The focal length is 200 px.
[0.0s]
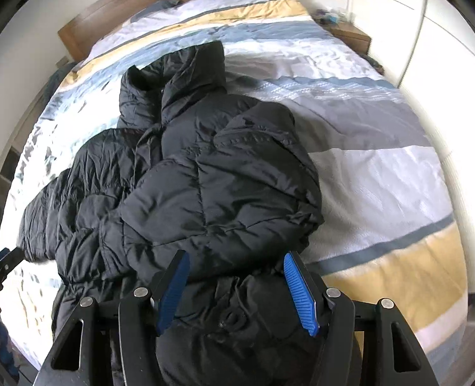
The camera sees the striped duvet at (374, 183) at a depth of 285 millimeters.
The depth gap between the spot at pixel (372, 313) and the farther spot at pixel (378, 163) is 243 millimeters.
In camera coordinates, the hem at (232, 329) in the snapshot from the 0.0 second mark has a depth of 169 millimeters.
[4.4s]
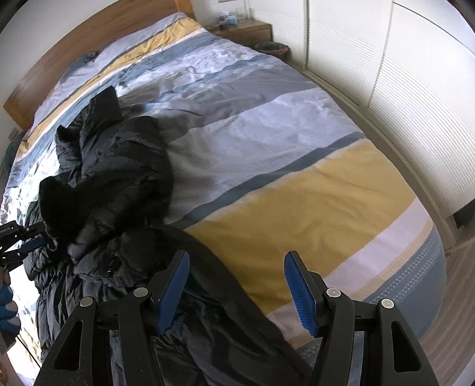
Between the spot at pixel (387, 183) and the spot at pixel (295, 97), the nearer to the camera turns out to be the spot at pixel (387, 183).
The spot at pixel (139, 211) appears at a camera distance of 278 millimeters.
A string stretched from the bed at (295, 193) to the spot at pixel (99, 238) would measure 332 millimeters.
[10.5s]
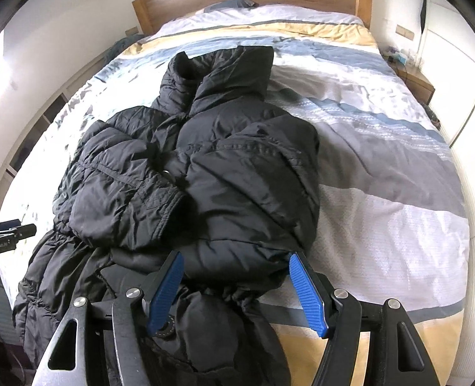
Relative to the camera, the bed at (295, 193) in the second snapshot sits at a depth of 311 millimeters.
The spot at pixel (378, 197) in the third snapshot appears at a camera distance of 252 millimeters.
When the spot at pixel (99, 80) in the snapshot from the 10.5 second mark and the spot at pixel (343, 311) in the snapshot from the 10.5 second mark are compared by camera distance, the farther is the spot at pixel (99, 80) in the snapshot from the 10.5 second mark.
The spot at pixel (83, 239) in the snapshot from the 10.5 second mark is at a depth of 203 millimeters.
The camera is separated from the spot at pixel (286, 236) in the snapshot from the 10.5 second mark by 181 millimeters.
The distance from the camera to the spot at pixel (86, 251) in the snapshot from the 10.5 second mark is 226 millimeters.
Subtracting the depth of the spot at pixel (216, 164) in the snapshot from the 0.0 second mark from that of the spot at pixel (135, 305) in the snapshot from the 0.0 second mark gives -174 millimeters.
